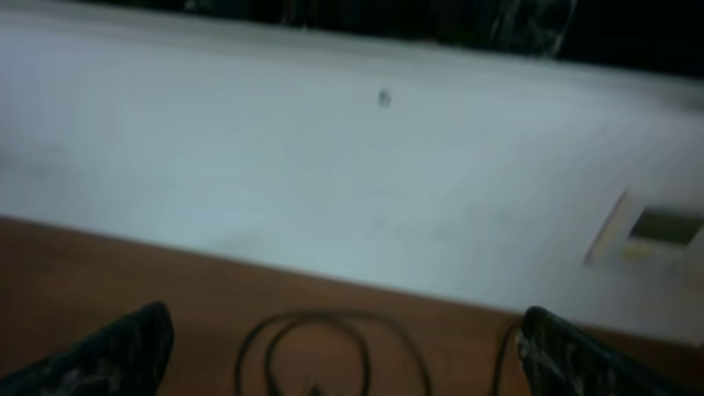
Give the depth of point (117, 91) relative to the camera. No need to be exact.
In camera coordinates, point (117, 91) has a depth of 20 inches.
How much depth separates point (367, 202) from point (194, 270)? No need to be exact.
Compared with point (367, 202), point (194, 270) is farther from the lens by 3 inches.
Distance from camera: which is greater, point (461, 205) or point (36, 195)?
Given point (461, 205) and point (36, 195), the farther one from the lens is point (36, 195).
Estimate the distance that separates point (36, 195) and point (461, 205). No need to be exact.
Point (461, 205) lies at a distance from point (36, 195) of about 29 inches.
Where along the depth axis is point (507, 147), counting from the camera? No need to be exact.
Looking through the camera, point (507, 147) is about 18 inches away.
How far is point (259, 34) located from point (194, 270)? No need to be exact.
The estimated distance from point (194, 270) to point (259, 34) is 16 inches.
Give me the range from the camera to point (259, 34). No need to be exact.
Point (259, 34) is at a depth of 18 inches.
